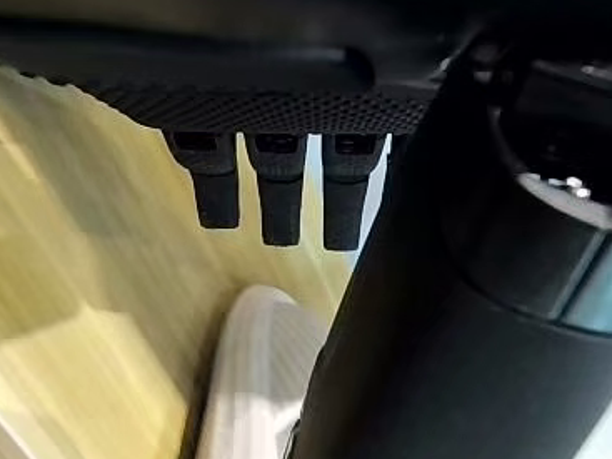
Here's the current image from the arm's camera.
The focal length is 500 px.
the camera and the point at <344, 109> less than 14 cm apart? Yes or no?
yes

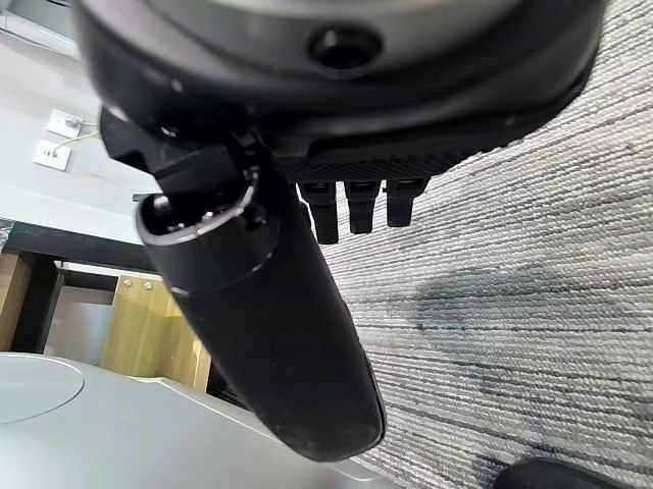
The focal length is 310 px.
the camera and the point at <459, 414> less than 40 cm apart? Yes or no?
yes

